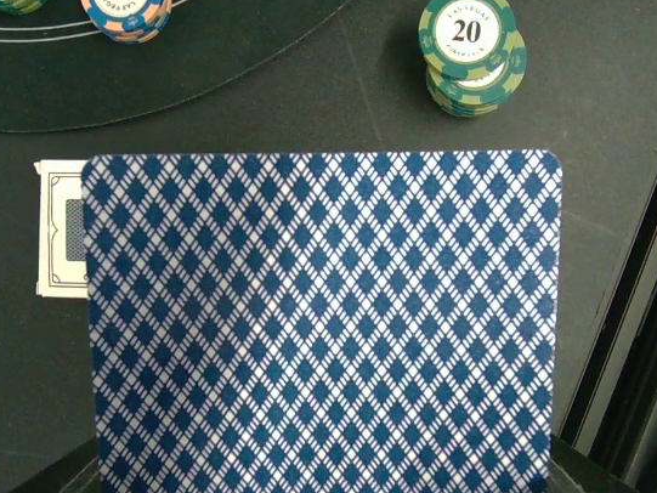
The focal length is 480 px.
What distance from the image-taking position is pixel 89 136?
23.7 cm

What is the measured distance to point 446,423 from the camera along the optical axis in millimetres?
63

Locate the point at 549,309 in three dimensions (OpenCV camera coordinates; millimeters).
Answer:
(29, 8, 63)

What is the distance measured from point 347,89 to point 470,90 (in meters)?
0.058

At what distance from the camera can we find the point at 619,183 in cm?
22.4

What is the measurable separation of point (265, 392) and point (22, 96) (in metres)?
0.247

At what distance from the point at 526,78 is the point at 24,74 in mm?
245

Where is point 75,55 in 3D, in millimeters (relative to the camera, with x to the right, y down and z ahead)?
(-125, -95, 236)

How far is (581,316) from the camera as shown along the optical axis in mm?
225

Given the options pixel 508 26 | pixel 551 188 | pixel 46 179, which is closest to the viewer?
pixel 551 188

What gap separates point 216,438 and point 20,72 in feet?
0.823

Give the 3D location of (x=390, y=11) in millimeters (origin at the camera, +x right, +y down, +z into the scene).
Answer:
(29, -111, 229)

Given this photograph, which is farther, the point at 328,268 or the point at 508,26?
the point at 508,26

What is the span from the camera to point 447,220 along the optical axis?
6.2 cm

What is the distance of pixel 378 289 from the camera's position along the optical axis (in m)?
0.062

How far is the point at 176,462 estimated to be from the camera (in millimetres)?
63

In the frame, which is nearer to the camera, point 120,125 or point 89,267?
point 89,267

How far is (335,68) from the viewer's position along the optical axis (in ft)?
0.755

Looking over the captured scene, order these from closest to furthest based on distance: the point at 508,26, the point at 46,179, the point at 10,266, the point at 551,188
the point at 551,188, the point at 508,26, the point at 46,179, the point at 10,266

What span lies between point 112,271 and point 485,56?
18.5cm

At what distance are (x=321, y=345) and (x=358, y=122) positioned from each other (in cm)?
18.3

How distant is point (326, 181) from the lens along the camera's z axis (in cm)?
6.2
